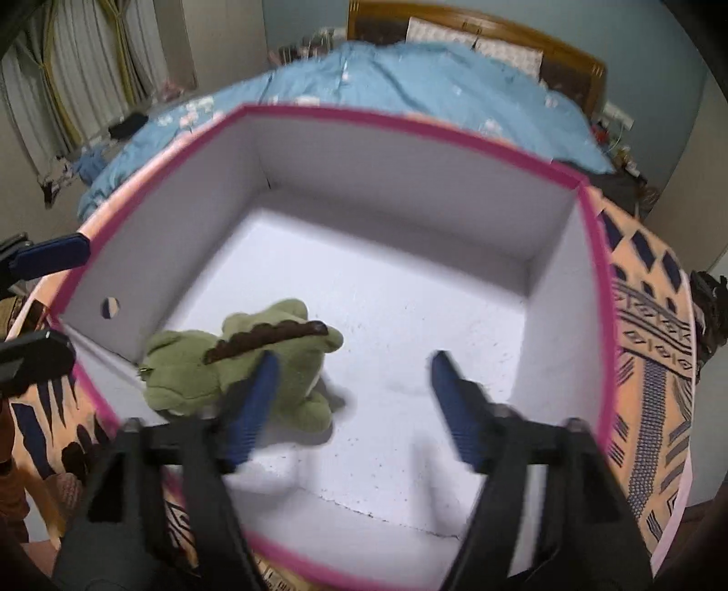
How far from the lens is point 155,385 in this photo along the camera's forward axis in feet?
0.400

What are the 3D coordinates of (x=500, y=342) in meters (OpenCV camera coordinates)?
(0.113, 0.043, 0.189)

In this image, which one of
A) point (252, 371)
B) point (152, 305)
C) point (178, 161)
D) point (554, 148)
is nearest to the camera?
point (252, 371)

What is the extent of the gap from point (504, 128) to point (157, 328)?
950 millimetres

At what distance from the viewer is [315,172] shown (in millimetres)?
246

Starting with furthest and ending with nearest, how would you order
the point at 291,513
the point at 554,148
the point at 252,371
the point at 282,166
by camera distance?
the point at 554,148 → the point at 282,166 → the point at 291,513 → the point at 252,371

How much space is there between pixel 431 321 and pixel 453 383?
0.360ft

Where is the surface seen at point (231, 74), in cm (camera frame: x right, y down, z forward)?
(-101.5, -176.4, 167.8)

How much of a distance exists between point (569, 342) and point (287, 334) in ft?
0.505

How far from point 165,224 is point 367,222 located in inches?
7.00

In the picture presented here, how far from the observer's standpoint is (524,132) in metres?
0.651

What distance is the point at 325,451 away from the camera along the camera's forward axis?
15.4cm

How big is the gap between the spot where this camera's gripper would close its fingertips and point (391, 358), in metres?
0.065

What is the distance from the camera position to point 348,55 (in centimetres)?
107.9

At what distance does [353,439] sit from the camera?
0.519ft

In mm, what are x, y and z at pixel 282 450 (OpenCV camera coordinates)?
(-45, 106, 154)

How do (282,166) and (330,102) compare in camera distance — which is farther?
(330,102)

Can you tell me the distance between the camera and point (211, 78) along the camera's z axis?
60.98 inches

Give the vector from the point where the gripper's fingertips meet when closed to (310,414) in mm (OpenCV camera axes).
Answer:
(-26, 37, 18)

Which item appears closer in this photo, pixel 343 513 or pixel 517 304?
pixel 343 513

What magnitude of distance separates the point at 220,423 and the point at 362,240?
0.651ft

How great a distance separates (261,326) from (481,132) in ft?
2.476

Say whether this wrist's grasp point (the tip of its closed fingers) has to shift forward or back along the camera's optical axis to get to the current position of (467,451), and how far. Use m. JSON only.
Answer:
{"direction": "back", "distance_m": 0.059}

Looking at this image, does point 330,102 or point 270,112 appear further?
point 330,102

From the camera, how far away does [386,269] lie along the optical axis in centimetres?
22.7

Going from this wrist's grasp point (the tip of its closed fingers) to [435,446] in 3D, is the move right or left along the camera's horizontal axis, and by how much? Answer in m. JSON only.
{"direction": "right", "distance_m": 0.052}

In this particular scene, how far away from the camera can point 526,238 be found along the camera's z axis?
0.638ft
